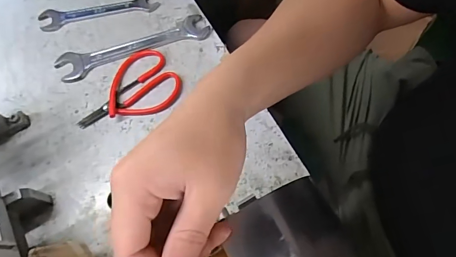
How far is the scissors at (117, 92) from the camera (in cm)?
44.3
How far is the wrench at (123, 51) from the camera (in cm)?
46.8
